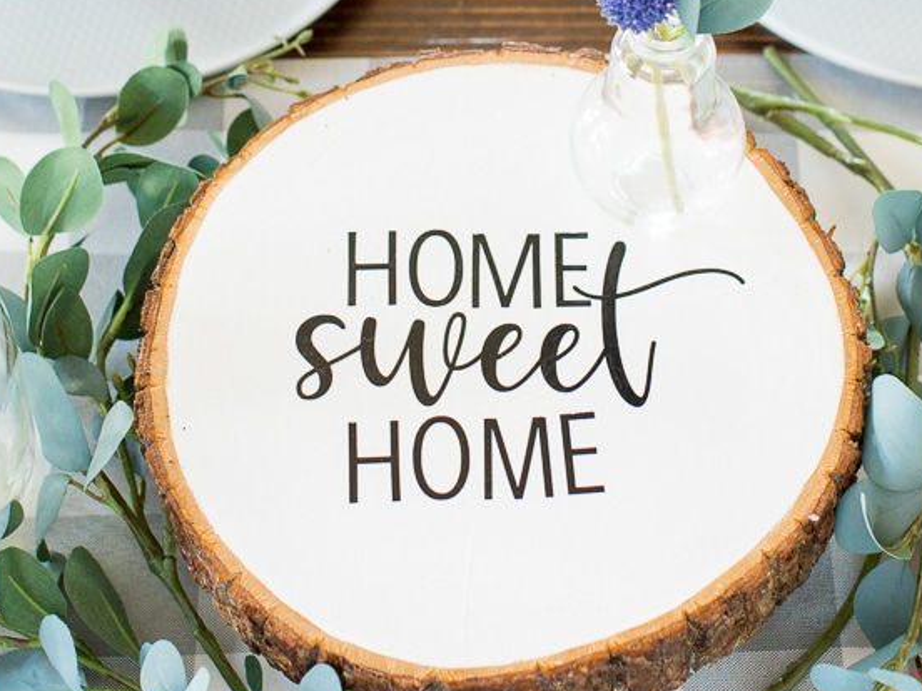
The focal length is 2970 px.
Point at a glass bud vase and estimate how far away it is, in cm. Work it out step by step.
Location: (658, 129)
Edge pixels: (655, 222), (663, 37)
Size in the image = sqrt((663 - 655)^2 + (222 - 37)^2) = 185 px
Actual size ≈ 7.2 cm
Depth = focal length * actual size / size in the image = 2970 * 7.2 / 185 = 115.6 cm
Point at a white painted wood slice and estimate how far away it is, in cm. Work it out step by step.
Location: (491, 401)
Edge pixels: (152, 304), (832, 503)
Size in the image = sqrt((832 - 152)^2 + (503 - 304)^2) = 709 px
Actual size ≈ 26.6 cm
Depth = focal length * actual size / size in the image = 2970 * 26.6 / 709 = 111.4 cm
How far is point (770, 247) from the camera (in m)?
1.15
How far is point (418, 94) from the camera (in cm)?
119.2
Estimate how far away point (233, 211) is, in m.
1.16
